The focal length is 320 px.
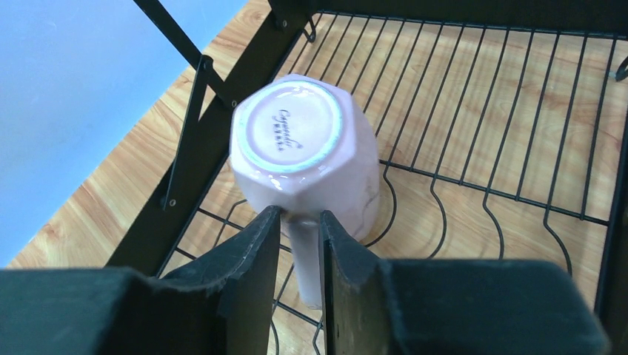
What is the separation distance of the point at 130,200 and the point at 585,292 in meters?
0.391

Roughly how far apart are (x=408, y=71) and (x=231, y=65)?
20.6 cm

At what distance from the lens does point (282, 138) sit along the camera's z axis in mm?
147

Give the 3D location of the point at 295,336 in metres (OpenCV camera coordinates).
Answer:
(-0.011, 0.119, 0.234)

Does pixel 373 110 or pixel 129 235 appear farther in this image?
pixel 373 110

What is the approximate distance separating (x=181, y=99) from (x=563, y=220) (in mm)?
387

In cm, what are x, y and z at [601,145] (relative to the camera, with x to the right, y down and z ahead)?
(21.3, -2.2, 23.0)

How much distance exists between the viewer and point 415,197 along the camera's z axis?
0.253 m

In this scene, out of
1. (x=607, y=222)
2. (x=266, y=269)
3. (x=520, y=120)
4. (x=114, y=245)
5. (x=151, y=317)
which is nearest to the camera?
(x=151, y=317)

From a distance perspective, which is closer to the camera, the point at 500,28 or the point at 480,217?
the point at 480,217

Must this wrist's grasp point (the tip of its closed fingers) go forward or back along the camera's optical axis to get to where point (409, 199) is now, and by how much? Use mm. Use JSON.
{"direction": "forward", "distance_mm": 104}

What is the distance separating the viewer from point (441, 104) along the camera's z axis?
0.280m

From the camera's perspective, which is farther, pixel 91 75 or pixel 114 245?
pixel 91 75

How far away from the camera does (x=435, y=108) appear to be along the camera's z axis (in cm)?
28.1

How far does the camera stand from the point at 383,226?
0.820ft

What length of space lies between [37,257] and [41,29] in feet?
0.779

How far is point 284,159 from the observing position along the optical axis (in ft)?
0.464

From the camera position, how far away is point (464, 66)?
290 millimetres

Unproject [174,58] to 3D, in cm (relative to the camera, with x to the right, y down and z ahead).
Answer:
(-18.4, -15.8, 42.5)

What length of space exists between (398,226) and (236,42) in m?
0.302

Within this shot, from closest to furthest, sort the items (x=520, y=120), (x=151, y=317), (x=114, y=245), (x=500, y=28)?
(x=151, y=317)
(x=520, y=120)
(x=500, y=28)
(x=114, y=245)

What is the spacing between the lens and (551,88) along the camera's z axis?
25.9 centimetres

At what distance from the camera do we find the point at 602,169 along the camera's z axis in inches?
8.81

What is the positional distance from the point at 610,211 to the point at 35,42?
1.697 feet

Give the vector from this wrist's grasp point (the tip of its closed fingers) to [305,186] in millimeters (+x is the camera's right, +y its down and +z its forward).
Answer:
(4, -13, -11)

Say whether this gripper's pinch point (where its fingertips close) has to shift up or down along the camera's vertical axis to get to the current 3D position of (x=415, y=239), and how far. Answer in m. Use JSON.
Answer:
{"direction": "down", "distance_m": 0.031}

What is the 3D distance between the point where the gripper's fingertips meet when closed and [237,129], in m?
0.049
